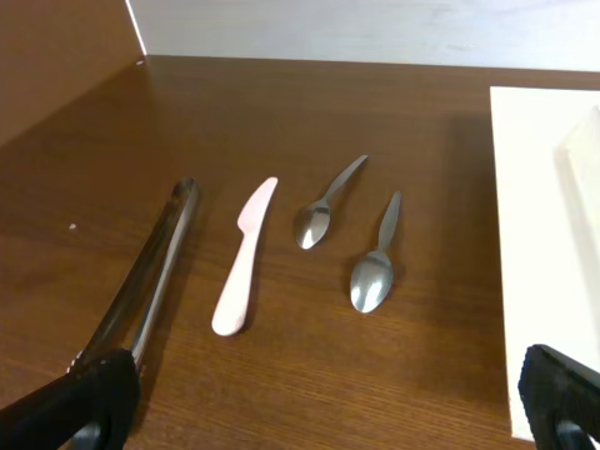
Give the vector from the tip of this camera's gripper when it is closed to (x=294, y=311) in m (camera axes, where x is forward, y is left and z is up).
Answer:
(0.181, 0.010, -0.025)

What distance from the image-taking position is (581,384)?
0.070m

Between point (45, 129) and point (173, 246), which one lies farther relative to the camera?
point (45, 129)

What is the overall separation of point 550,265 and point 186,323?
25.7cm

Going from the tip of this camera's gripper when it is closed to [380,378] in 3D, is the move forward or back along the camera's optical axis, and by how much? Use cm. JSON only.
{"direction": "forward", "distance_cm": 13.8}

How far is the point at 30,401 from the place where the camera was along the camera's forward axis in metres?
0.071

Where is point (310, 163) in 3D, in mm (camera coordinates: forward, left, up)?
(408, -11, 62)

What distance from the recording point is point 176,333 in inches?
10.88

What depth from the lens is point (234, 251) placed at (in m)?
0.327

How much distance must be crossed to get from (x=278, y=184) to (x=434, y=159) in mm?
154

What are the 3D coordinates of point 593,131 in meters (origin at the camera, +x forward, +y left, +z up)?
(0.328, -0.253, 0.080)

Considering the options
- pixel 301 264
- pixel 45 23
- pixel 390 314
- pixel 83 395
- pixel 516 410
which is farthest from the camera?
pixel 45 23

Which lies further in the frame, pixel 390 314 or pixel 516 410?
pixel 390 314

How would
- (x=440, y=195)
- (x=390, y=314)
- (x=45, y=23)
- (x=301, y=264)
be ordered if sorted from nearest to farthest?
(x=390, y=314) < (x=301, y=264) < (x=440, y=195) < (x=45, y=23)

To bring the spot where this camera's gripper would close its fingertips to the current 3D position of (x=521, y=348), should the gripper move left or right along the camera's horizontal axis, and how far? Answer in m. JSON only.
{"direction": "right", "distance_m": 0.097}

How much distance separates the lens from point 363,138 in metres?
0.431

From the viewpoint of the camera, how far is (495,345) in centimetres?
23.7

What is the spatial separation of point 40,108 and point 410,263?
523 millimetres

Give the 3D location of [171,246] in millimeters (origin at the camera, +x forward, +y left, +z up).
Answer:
(326, 99, -17)

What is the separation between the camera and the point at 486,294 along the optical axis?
10.41 inches

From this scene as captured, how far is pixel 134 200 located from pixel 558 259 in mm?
365

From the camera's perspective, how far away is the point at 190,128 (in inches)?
19.40

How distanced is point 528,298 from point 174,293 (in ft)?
0.809

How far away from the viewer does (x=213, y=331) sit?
0.273 metres

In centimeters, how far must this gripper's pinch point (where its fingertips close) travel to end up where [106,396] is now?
4.7

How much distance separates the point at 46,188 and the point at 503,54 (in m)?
0.561

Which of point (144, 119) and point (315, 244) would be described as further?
point (144, 119)
